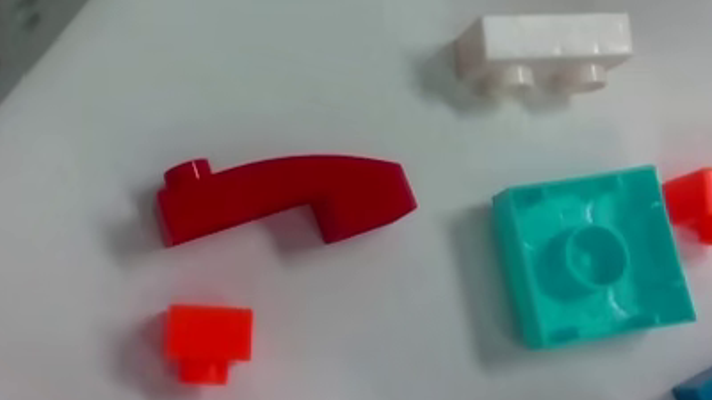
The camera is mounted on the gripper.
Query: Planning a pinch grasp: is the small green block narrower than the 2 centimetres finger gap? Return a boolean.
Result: False
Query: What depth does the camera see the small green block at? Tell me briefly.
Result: Maybe 21.4 centimetres.
